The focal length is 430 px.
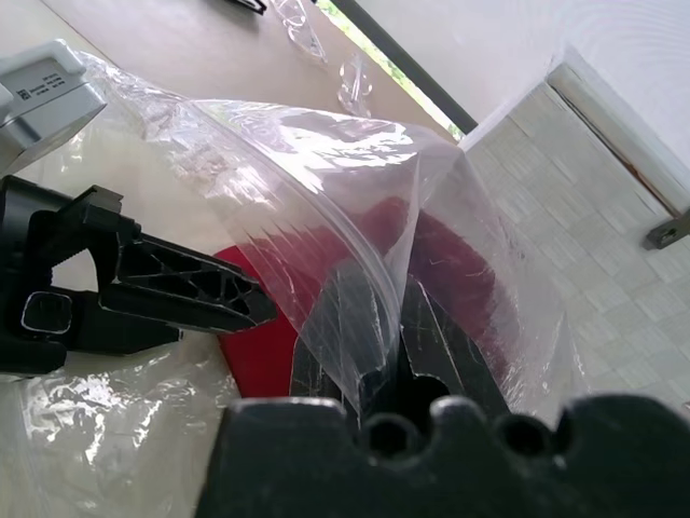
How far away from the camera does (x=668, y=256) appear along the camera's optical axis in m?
0.271

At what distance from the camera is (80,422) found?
0.154 m

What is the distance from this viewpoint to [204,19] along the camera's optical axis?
0.374 meters

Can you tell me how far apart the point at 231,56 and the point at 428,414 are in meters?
0.381

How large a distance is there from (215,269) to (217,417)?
0.230 ft

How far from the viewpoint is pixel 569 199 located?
281mm

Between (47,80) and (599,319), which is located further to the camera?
(599,319)

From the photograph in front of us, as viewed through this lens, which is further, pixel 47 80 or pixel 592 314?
pixel 592 314

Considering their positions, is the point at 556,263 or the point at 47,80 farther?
the point at 556,263

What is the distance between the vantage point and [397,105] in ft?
1.669

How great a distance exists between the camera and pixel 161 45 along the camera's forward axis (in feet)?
1.039

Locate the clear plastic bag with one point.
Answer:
[323,183]

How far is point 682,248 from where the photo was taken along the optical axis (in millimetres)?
266

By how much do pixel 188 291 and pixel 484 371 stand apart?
11.3 cm

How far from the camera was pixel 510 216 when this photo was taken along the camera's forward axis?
29.9 centimetres

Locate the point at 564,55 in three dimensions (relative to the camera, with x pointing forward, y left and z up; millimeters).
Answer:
(262, -141, 127)

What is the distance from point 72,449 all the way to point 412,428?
0.144 m

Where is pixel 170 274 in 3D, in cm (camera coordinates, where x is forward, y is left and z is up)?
(14.8, 5.9, -0.6)
